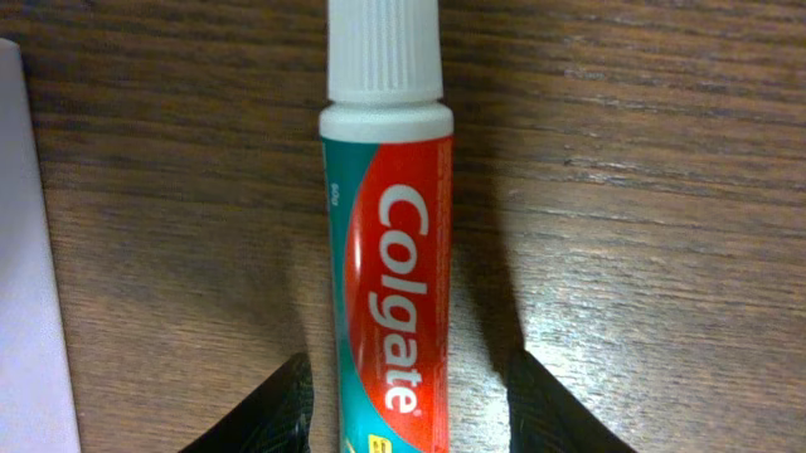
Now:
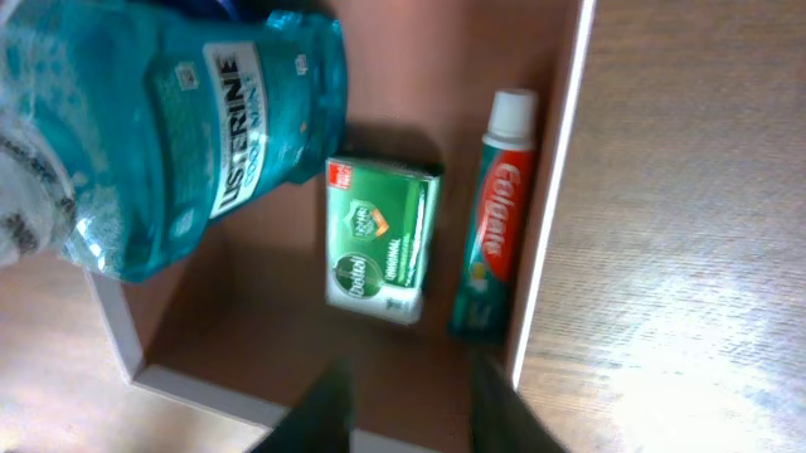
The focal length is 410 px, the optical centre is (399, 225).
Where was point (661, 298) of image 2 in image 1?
out of view
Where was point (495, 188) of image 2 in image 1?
moved
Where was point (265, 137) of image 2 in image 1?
out of view
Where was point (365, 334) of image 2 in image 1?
out of view
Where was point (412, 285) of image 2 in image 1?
out of view
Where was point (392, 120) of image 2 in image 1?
out of view
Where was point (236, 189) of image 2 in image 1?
out of view
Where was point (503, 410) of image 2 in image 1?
on the gripper
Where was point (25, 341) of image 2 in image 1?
out of view
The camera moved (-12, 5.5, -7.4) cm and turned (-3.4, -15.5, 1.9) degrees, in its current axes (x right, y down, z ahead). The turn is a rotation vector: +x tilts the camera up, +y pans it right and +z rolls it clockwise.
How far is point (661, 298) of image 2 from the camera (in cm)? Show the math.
In image 1: out of view, so can't triangulate
Estimated depth ≈ 20.6 cm
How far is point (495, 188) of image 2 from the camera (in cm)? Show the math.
In image 1: it moved, so can't triangulate
Estimated depth ≈ 18.7 cm
